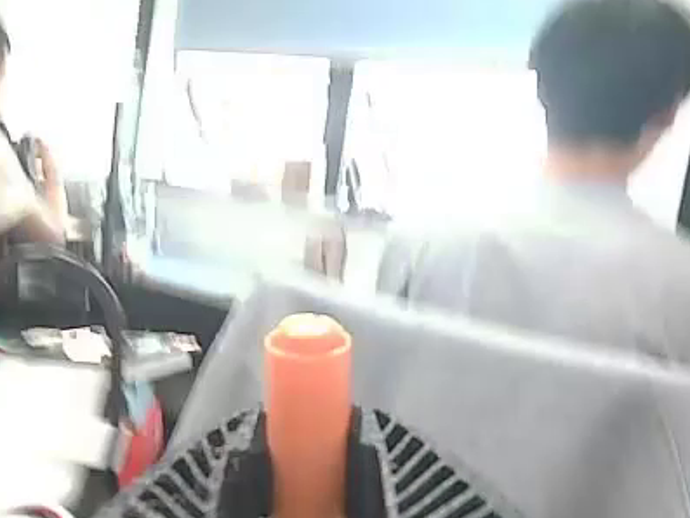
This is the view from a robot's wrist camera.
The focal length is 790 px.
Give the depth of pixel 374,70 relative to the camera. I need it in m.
2.414 meters
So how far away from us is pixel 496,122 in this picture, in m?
2.204 meters
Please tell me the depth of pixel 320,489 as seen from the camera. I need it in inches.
5.0 inches
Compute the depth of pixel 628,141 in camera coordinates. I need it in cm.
79.5 centimeters
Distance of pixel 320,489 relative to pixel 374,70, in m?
2.369 meters
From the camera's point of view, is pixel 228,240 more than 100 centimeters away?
yes
